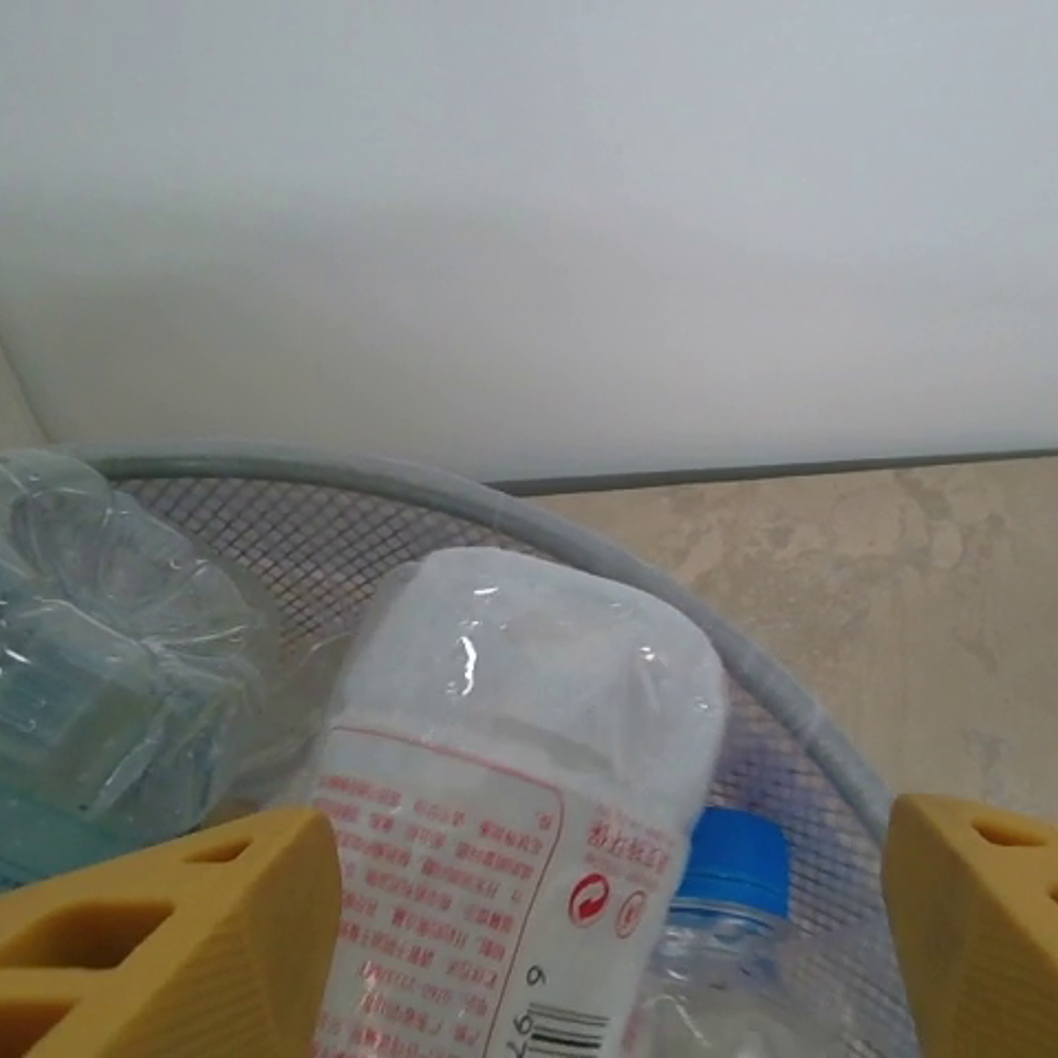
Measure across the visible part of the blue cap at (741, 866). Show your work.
Physical span ≈ 1.6 cm
Endpoints: (734, 905), (751, 814)
Span in pixels = √((751 - 734)² + (905 - 814)²) = 93 px
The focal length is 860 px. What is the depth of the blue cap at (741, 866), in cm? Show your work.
Distance = focal length × physical span / span in pixels = 860 × 1.6 / 93 = 14.8 cm
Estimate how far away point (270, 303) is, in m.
0.373
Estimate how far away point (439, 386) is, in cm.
44.0
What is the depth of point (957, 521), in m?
0.582
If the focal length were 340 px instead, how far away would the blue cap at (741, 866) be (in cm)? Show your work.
Distance = focal length × physical span / span in pixels = 340 × 1.6 / 93 = 5.8 cm
